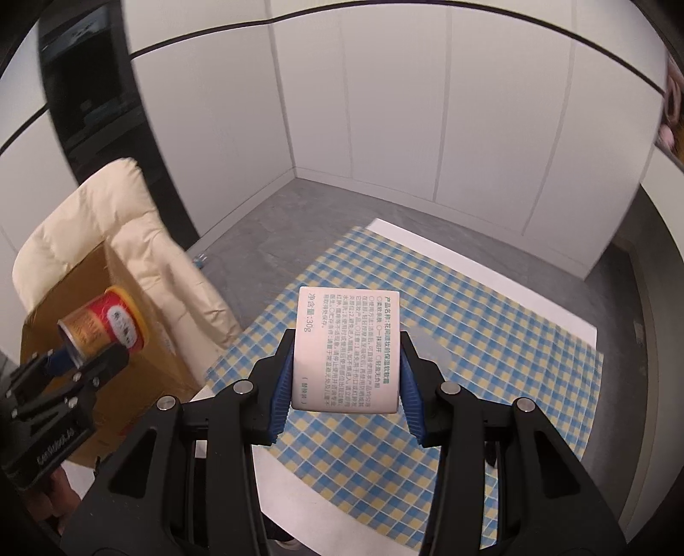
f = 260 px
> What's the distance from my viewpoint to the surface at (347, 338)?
100 mm
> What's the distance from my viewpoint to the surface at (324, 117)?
1200 mm
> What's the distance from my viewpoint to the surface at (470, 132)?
868 mm
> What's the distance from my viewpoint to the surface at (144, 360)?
233 mm
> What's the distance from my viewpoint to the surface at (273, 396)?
72 mm
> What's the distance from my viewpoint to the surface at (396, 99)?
941 mm
